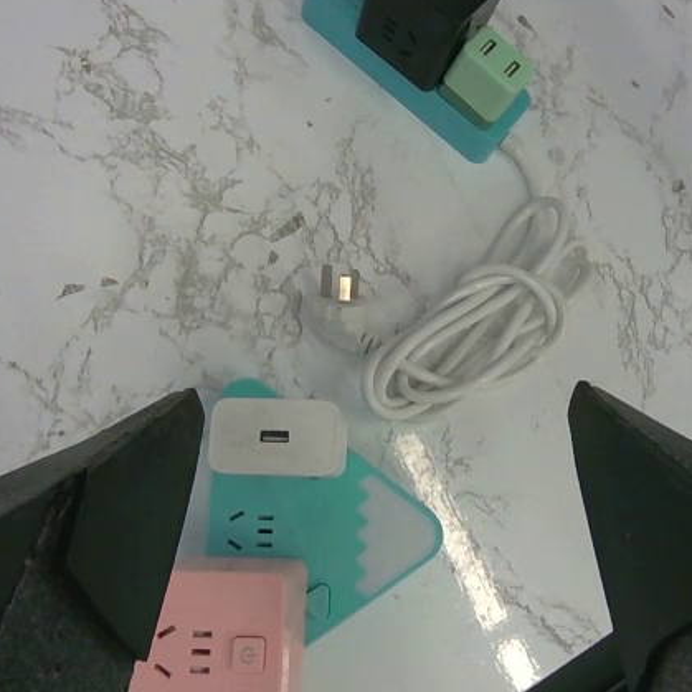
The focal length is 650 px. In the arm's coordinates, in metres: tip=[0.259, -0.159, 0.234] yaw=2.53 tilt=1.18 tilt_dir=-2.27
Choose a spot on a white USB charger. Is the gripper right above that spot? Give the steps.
White USB charger: pixel (278, 440)
Spot straight below the gripper: (322, 456)
Offset right in the image ~ -0.018 m
Offset up in the image ~ 0.007 m
Image right, in the arm's axes = (cos(yaw), sin(yaw)) = (cos(2.53), sin(2.53)) = (-0.819, 0.574)
Image up, in the arm's axes = (-sin(yaw), cos(yaw)) = (-0.574, -0.819)
Move = offset right * image right + offset up * image up = -0.018 * (-0.819, 0.574) + 0.007 * (-0.574, -0.819) = (0.011, -0.016) m
New position = tip + move = (0.259, -0.159) + (0.011, -0.016) = (0.270, -0.175) m
Distance to move = sqrt(0.011**2 + (-0.016)**2) = 0.019 m
Lined up (within 0.02 m)? 0.019 < 0.02, so yes
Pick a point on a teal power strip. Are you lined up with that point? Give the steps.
Teal power strip: pixel (367, 545)
Spot straight below the gripper: (322, 456)
Offset right in the image ~ 0.029 m
Offset up in the image ~ -0.037 m
Image right, in the arm's axes = (cos(yaw), sin(yaw)) = (cos(2.53), sin(2.53)) = (-0.819, 0.574)
Image up, in the arm's axes = (-sin(yaw), cos(yaw)) = (-0.574, -0.819)
Move = offset right * image right + offset up * image up = 0.029 * (-0.819, 0.574) + (-0.037) * (-0.574, -0.819) = (-0.003, 0.047) m
New position = tip + move = (0.259, -0.159) + (-0.003, 0.047) = (0.256, -0.112) m
Distance to move = sqrt((-0.003)**2 + 0.047**2) = 0.047 m
Lined up (within 0.02 m)? 0.047 >= 0.02, so no
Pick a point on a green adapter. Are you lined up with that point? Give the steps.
Green adapter: pixel (489, 73)
Spot straight below the gripper: (322, 456)
Offset right in the image ~ 0.088 m
Offset up in the image ~ 0.212 m
Image right, in the arm's axes = (cos(yaw), sin(yaw)) = (cos(2.53), sin(2.53)) = (-0.819, 0.574)
Image up, in the arm's axes = (-sin(yaw), cos(yaw)) = (-0.574, -0.819)
Move = offset right * image right + offset up * image up = 0.088 * (-0.819, 0.574) + 0.212 * (-0.574, -0.819) = (-0.194, -0.123) m
New position = tip + move = (0.259, -0.159) + (-0.194, -0.123) = (0.065, -0.282) m
Distance to move = sqrt((-0.194)**2 + (-0.123)**2) = 0.230 m
Lined up (within 0.02 m)? 0.230 >= 0.02, so no
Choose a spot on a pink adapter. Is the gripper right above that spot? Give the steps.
Pink adapter: pixel (225, 644)
Spot straight below the gripper: (322, 456)
Offset right in the image ~ -0.035 m
Offset up in the image ~ -0.072 m
Image right, in the arm's axes = (cos(yaw), sin(yaw)) = (cos(2.53), sin(2.53)) = (-0.819, 0.574)
Image up, in the arm's axes = (-sin(yaw), cos(yaw)) = (-0.574, -0.819)
Move = offset right * image right + offset up * image up = -0.035 * (-0.819, 0.574) + (-0.072) * (-0.574, -0.819) = (0.070, 0.039) m
New position = tip + move = (0.259, -0.159) + (0.070, 0.039) = (0.329, -0.120) m
Distance to move = sqrt(0.070**2 + 0.039**2) = 0.080 m
Lined up (within 0.02 m)? 0.080 >= 0.02, so no
